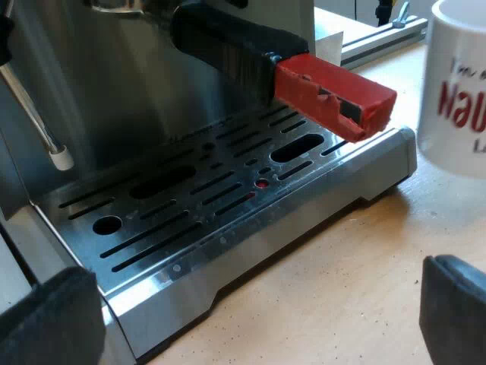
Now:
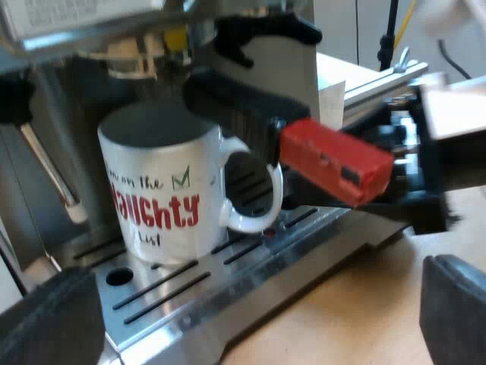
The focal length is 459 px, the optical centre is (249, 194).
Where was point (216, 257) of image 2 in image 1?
[208, 208]
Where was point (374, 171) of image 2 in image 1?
[376, 106]
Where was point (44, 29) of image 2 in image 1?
out of view
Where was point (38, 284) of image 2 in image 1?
[23, 233]
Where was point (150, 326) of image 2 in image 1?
[139, 274]
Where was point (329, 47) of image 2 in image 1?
[326, 1]
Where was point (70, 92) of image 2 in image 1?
[51, 29]
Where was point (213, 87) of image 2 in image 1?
[203, 19]
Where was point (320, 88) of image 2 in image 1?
[317, 38]
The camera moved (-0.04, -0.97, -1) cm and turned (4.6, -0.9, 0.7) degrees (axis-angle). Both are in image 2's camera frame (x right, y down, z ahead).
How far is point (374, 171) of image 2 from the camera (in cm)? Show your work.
In image 1: (376, 106)
Lens distortion: small
With the camera's turn undone = (376, 106) rotated by (-4.6, 0.9, -0.7) degrees = (381, 142)
Parallax in y = 142 - 171 = -29 px
Pixels from centre = 142 - 194 = -52 px
Depth = (focal length * move down - pixels from centre * move ahead) / parallax = (459 * (-0.97) - (-52) * (-1)) / (-29) = (-445.23 - 52) / (-29) = -497.23 / (-29) = 17.1 cm
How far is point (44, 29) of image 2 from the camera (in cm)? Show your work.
In image 1: out of view, so can't triangulate
Estimated depth ~ 18.0 cm
